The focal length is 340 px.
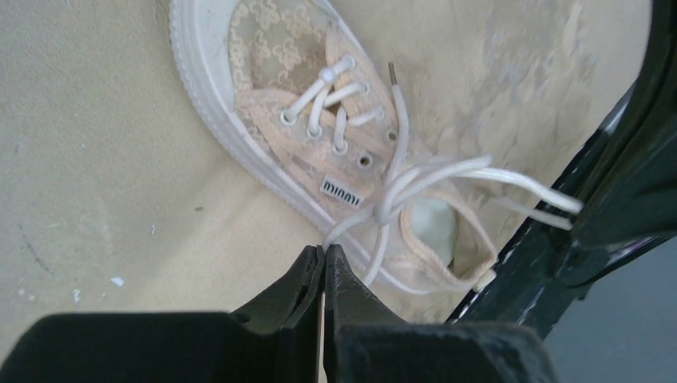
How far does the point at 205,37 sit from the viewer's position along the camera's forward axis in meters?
0.161

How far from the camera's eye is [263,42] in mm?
181

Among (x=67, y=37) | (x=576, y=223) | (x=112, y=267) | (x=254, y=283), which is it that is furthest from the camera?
(x=254, y=283)

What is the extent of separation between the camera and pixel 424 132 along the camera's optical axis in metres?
0.274

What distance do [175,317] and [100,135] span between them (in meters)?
0.204

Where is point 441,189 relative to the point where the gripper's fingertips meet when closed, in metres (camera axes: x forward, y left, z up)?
(0.049, -0.064, 0.028)

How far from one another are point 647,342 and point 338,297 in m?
0.558

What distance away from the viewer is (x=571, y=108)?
33.5 centimetres

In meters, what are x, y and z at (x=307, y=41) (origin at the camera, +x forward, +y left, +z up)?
(0.189, 0.020, 0.084)

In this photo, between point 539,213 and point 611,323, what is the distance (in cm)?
20.5

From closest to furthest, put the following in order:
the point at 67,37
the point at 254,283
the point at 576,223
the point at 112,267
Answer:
the point at 576,223, the point at 67,37, the point at 112,267, the point at 254,283

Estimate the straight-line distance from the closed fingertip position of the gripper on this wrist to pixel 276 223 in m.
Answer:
0.098

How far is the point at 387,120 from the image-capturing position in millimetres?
193

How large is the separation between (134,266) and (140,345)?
20.9cm

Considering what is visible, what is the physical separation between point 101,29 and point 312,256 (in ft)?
0.574

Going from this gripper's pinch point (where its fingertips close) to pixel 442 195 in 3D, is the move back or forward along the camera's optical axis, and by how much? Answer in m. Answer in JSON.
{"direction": "forward", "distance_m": 0.050}

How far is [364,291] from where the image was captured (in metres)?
0.091

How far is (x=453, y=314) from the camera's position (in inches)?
12.46

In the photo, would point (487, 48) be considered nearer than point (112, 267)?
No

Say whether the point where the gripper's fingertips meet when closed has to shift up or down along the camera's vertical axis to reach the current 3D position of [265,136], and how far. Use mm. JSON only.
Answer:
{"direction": "up", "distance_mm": 55}

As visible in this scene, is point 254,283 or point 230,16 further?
point 254,283

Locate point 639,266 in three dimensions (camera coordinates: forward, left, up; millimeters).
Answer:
(414, -360, -87)

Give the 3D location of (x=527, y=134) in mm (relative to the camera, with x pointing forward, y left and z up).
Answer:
(318, -171, 56)

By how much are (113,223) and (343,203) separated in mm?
136

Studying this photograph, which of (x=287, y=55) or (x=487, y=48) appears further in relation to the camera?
(x=487, y=48)

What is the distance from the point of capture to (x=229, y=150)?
0.678 feet

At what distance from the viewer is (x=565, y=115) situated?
1.095 ft
